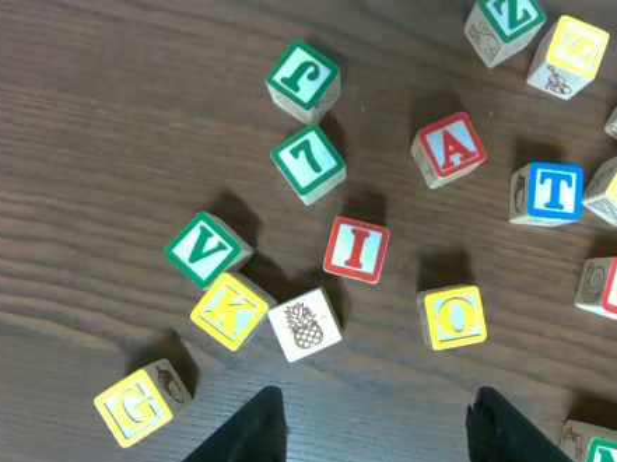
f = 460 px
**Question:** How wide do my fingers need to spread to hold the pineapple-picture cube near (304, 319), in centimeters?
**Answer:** Approx. 3.2 centimeters

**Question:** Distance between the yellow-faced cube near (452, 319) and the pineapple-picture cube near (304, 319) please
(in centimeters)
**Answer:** Approx. 7.8 centimeters

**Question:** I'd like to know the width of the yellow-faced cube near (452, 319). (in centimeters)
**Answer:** Approx. 3.3 centimeters

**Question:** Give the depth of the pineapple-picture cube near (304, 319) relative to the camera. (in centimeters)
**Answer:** Approx. 23.5 centimeters

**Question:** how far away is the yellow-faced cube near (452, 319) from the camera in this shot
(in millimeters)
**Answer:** Approx. 240 millimeters

